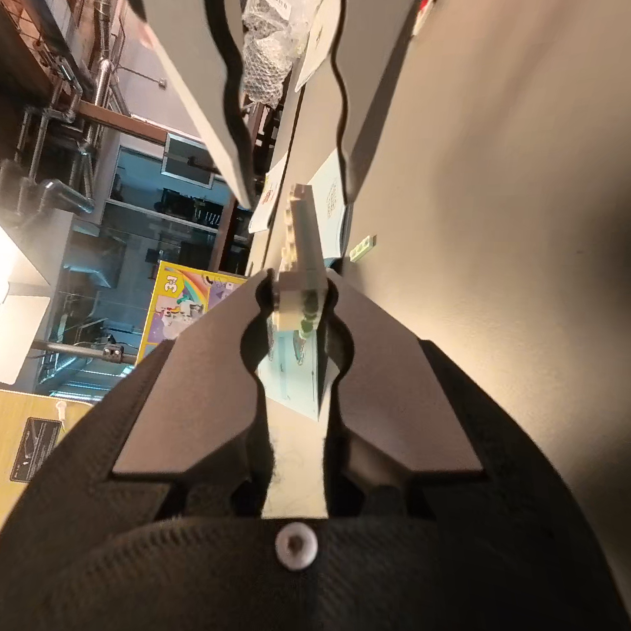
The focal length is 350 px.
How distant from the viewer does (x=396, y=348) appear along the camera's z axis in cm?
9.4

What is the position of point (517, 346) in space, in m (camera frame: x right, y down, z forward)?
(0.066, 0.010, 0.120)

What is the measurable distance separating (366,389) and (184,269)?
0.424 meters

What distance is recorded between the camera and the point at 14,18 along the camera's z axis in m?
3.434

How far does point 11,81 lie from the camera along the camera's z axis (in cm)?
364.6

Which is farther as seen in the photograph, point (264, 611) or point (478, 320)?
point (478, 320)

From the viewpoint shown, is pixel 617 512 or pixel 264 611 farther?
pixel 617 512

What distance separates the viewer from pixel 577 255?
107 millimetres

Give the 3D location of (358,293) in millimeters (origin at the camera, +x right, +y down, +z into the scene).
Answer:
(14, -8, 116)

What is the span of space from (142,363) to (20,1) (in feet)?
16.600

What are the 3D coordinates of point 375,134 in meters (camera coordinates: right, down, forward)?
(0.020, -0.062, 0.119)

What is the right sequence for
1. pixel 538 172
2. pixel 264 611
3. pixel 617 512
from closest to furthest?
pixel 264 611 < pixel 617 512 < pixel 538 172

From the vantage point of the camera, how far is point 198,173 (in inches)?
82.70

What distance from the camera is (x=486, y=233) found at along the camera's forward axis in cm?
14.2

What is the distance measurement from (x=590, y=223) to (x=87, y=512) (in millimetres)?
141

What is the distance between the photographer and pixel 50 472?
2.43 inches

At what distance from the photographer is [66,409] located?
1.336ft

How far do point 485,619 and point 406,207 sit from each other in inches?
7.29

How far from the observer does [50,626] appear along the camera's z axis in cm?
4.2

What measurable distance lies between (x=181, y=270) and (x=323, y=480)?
0.337 m

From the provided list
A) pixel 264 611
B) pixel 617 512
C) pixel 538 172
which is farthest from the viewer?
pixel 538 172

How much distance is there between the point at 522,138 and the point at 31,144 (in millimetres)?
5808
